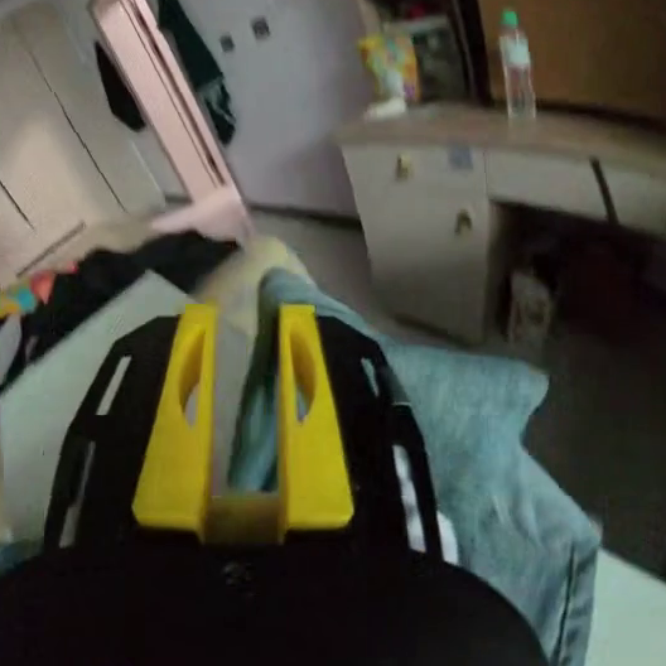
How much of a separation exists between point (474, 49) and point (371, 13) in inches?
14.61

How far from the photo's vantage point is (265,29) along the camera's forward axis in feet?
4.395

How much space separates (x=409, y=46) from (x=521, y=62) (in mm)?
443

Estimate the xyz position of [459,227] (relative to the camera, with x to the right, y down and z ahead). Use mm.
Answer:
(356, -277, 934)

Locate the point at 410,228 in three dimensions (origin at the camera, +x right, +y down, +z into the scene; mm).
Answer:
(243, -308, 1054)

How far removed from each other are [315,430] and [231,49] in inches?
87.99

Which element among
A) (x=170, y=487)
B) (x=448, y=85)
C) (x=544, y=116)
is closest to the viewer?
(x=170, y=487)

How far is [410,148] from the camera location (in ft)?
2.758

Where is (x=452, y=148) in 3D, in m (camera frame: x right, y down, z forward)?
(0.303, -0.426, 0.769)

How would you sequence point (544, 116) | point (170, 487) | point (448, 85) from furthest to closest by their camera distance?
1. point (448, 85)
2. point (544, 116)
3. point (170, 487)

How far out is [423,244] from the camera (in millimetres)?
1068

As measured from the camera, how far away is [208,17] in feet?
4.622

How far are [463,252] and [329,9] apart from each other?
1152mm

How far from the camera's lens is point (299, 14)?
1.192 metres

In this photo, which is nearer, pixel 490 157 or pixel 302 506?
pixel 302 506

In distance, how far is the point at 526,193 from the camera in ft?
2.407

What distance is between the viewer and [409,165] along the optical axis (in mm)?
885

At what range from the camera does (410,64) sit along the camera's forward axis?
0.916 m

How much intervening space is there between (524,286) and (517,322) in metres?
0.133

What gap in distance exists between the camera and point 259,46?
4.742 ft

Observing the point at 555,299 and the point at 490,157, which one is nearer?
the point at 490,157

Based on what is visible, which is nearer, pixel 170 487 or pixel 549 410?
pixel 170 487

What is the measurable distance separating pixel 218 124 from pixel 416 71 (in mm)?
1669
